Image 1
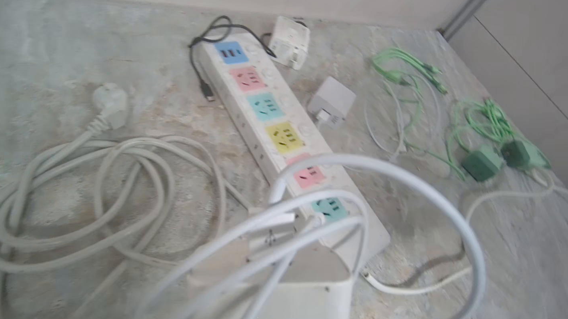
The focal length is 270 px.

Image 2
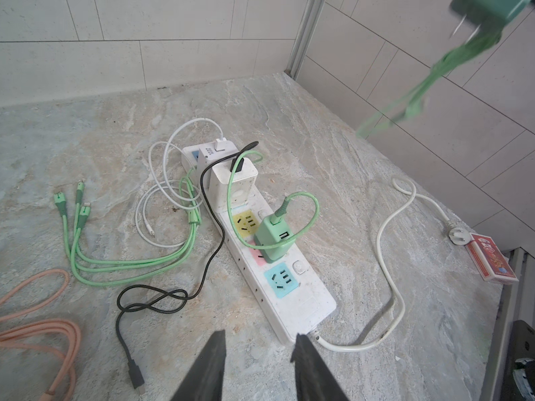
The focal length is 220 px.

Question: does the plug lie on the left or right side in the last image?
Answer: right

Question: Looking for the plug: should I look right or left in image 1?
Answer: left

